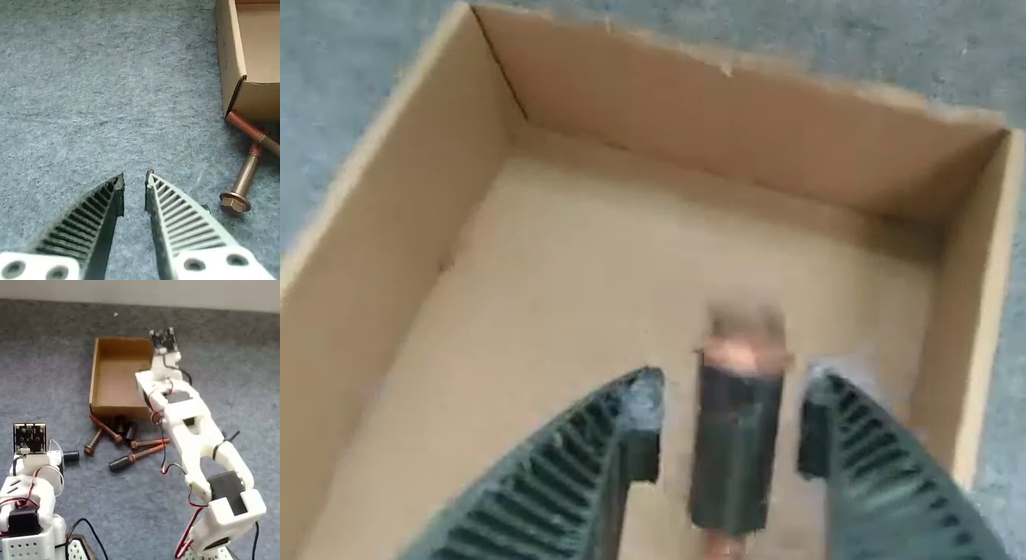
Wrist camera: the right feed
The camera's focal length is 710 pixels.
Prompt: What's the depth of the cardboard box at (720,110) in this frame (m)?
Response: The cardboard box at (720,110) sits about 0.198 m away.

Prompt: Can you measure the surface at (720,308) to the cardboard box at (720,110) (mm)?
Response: roughly 57 mm

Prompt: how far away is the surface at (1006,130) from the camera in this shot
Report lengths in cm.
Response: About 16.6 cm.

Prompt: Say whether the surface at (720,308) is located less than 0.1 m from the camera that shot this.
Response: No

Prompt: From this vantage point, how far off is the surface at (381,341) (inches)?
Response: Around 7.9 in.

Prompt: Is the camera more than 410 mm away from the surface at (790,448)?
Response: No

